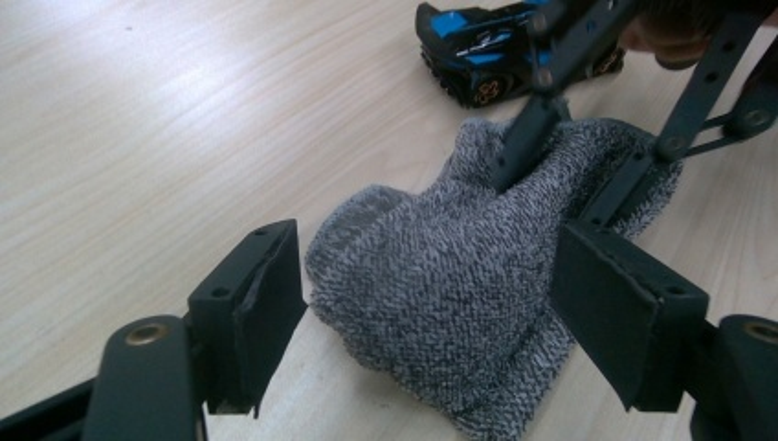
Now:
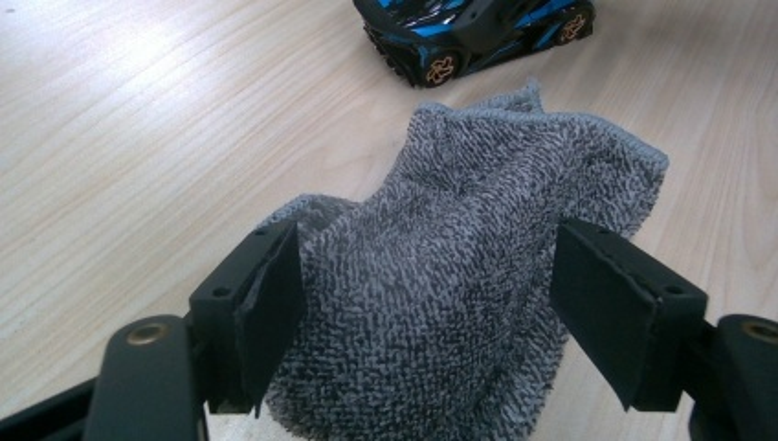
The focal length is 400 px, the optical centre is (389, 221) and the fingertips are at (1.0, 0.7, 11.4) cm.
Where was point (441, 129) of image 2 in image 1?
[483, 138]
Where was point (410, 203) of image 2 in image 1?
[458, 196]
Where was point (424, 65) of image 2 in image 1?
[474, 87]
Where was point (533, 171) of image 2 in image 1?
[561, 165]
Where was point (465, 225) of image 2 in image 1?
[504, 209]
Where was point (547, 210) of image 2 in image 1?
[574, 197]
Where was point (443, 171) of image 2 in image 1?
[485, 172]
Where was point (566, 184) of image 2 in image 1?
[590, 175]
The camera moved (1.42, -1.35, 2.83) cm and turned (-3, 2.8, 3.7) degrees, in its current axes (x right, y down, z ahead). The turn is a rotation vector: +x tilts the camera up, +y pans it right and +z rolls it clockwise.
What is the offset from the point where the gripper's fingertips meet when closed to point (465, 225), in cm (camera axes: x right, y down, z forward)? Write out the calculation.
Same point in image 1: (504, 209)
Lens distortion: small
Without the rotation = (504, 209) rotated by (3, -2.8, -3.7) degrees = (482, 182)
Parallax in y = 182 - 225 = -43 px
Pixels from centre = 182 - 221 = -39 px
Depth = (focal length × move down - pixels from centre × move ahead) / parallax = (400 × (-1.35) - (-39) × 2.83) / (-43) = (-540 - (-110.37)) / (-43) = -429.63 / (-43) = 10.0 cm
Right of the camera = (x - centre x) × depth / focal length = (465 - 389) × 10.0 / 400 = 1.9 cm
Down from the camera = (y - centre y) × depth / focal length = (225 - 221) × 10.0 / 400 = 0.1 cm
Offset = (right, down, depth) - fingertips = (1.9, 0.1, 10.0) - (1.0, 0.7, 11.4) = (0.9, -0.6, -1.4) cm
Would closing now pinch that exact spot? maybe
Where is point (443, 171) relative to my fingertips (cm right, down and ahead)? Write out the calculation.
Same point in image 1: (485, 172)
Lens distortion: small, but the point shifts too little to triangulate reliably
Estimated depth ≈ 15.4 cm
Right of the camera = (x - centre x) × depth / focal length = (443 - 389) × 15.4 / 400 = 2.1 cm
Down from the camera = (y - centre y) × depth / focal length = (171 - 221) × 15.4 / 400 = -1.9 cm
Offset = (right, down, depth) - fingertips = (2.1, -1.9, 15.4) - (1.0, 0.7, 11.4) = (1.1, -2.6, 4.0) cm
Would closing now pinch that exact spot? no
